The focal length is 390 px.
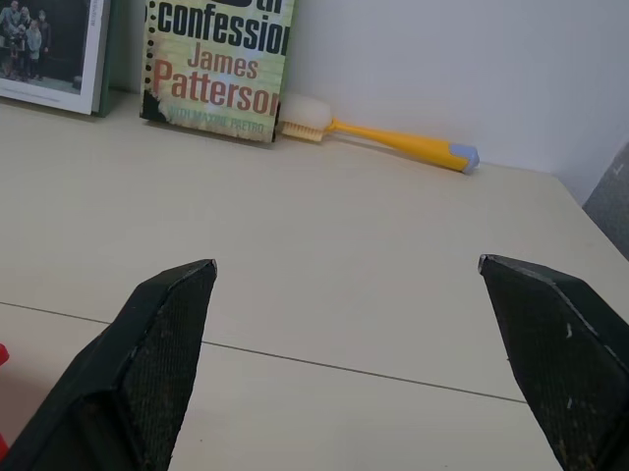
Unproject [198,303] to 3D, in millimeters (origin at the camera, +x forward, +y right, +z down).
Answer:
(90, -26, 16)

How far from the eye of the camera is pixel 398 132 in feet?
1.827

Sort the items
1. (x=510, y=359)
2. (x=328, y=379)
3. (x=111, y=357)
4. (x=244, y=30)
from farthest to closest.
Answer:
(x=244, y=30), (x=328, y=379), (x=510, y=359), (x=111, y=357)

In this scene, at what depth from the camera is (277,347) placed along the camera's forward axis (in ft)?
0.839

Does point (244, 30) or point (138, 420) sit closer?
point (138, 420)

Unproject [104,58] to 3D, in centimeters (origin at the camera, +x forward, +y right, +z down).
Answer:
(46.8, -25.0, -21.8)

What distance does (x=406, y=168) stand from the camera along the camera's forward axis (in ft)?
1.742

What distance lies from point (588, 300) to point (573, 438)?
0.024 metres

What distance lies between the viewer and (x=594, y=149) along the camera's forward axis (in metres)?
0.587

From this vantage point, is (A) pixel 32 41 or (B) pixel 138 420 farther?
(A) pixel 32 41

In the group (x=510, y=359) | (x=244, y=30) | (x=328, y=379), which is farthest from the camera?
(x=244, y=30)

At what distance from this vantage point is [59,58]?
1.518 ft

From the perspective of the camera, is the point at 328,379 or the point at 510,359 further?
the point at 328,379

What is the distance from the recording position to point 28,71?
18.38 inches

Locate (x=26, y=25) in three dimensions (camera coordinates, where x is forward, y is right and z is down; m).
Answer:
(0.457, -0.338, -0.253)

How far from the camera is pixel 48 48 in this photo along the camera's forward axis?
461 mm

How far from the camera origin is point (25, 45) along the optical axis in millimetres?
462

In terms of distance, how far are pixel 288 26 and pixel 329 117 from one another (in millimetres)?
132

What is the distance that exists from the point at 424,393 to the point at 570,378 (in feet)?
0.631

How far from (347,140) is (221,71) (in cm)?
20.1

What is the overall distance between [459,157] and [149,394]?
548mm

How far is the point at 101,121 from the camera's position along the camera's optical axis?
489 mm

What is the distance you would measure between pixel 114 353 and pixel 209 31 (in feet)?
1.595
